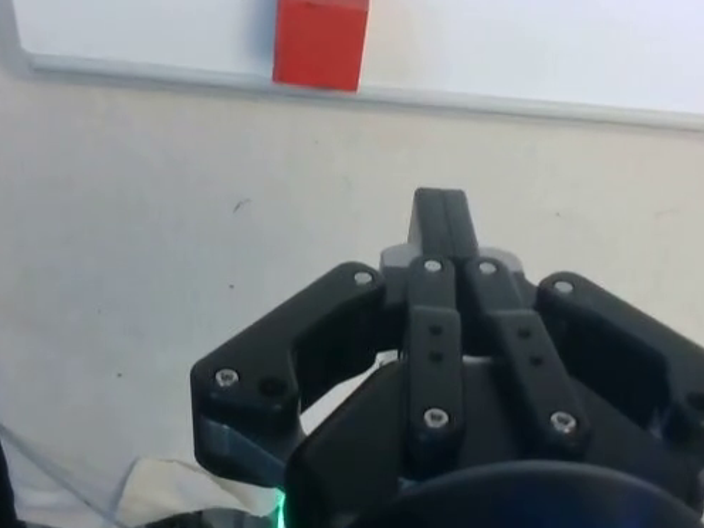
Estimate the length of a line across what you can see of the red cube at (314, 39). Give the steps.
Physical size ≈ 4.8 cm
Endpoints: (275, 36), (364, 44)
Size in pixels = √((364 - 275)² + (44 - 36)²) = 89 px
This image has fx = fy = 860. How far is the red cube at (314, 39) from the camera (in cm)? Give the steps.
Depth = focal length × physical size / size in pixels = 860 × 4.8 / 89 = 46.4 cm
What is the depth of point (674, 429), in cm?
15.4
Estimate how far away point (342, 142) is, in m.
0.576
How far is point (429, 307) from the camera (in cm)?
16.8
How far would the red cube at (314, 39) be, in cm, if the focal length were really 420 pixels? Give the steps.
Depth = focal length × physical size / size in pixels = 420 × 4.8 / 89 = 22.7 cm
